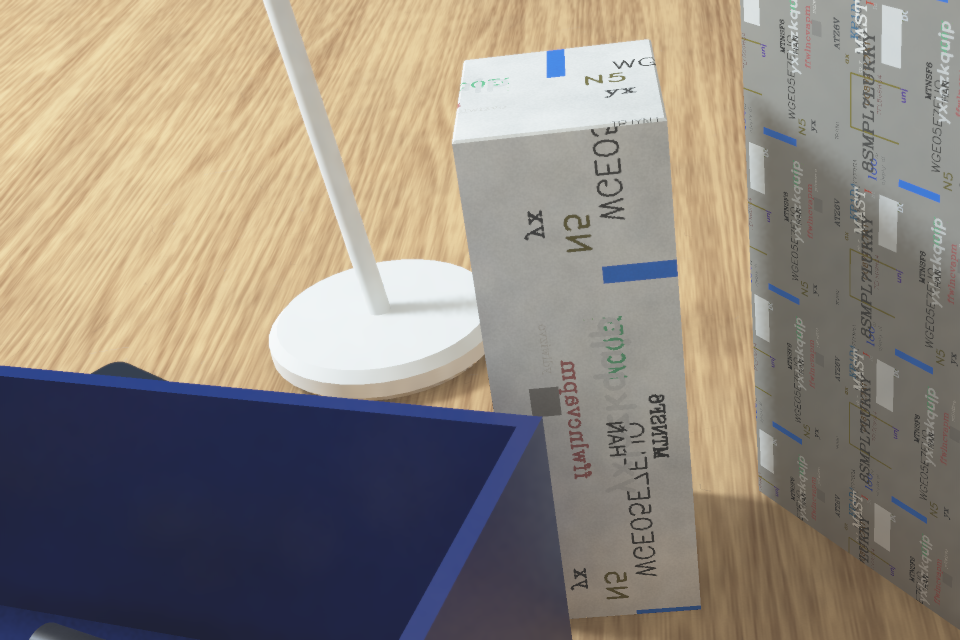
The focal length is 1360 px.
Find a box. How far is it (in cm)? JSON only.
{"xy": [586, 307], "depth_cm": 44.2}
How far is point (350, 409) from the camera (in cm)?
43.5
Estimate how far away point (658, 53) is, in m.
1.019
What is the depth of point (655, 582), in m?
0.500
